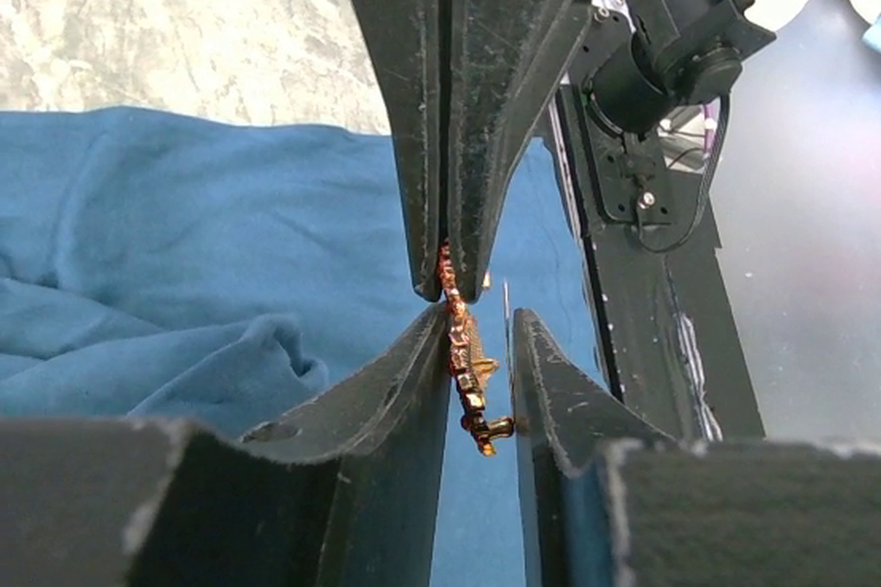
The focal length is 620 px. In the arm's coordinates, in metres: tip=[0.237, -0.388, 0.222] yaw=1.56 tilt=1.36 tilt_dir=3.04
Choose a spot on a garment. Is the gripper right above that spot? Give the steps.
Garment: at (202, 271)
Where the gripper would land: (335, 439)
Error right in the picture: about -0.079 m
Error up in the picture: about 0.076 m
Picture right, in the arm's axes = (cos(yaw), sin(yaw)) = (cos(1.56), sin(1.56)) = (0.011, 1.000)
Picture up, in the arm's axes = (-sin(yaw), cos(yaw)) = (-1.000, 0.011)
Move = error right * picture right + error up * picture up = -0.079 * (0.011, 1.000) + 0.076 * (-1.000, 0.011) = (-0.077, -0.078) m
Target = tip + move = (0.237, -0.388) + (-0.077, -0.078) = (0.160, -0.466) m
Distance to move = sqrt((-0.077)^2 + (-0.078)^2) = 0.110 m
Lined up (within 0.02 m)? 0.110 >= 0.02, so no
